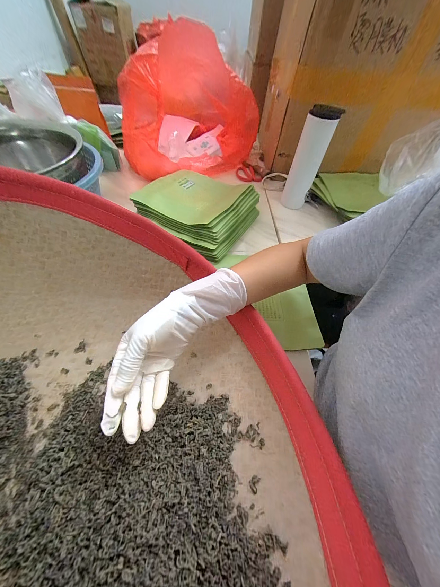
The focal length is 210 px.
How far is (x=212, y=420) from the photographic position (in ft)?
0.92

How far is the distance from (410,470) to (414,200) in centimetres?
22.2

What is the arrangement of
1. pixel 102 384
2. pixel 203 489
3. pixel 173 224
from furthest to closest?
pixel 173 224 > pixel 102 384 > pixel 203 489

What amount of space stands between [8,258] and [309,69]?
2.591 ft

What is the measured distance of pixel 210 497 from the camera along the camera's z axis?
228 mm

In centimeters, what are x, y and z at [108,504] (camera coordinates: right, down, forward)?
(-10.8, 20.4, 19.9)

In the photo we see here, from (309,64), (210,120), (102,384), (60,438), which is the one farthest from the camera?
(210,120)

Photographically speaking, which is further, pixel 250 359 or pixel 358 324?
pixel 250 359

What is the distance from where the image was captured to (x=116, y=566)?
0.602 feet

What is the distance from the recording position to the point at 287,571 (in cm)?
19.7

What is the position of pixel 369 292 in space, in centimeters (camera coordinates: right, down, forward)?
(17.0, -0.1, 23.3)

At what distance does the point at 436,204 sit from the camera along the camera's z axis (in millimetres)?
170

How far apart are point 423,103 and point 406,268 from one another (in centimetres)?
66.5

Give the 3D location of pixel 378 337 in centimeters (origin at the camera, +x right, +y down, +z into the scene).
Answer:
(15.5, 4.3, 20.0)

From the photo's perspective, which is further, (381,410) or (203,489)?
(203,489)

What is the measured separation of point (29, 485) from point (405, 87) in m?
1.03

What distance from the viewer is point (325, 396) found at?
0.971 feet

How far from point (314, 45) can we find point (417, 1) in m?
0.18

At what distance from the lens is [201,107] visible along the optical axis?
77.3 centimetres

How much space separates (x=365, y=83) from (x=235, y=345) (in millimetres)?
691

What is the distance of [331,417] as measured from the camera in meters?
0.27

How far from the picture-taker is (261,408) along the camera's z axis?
28.6 centimetres
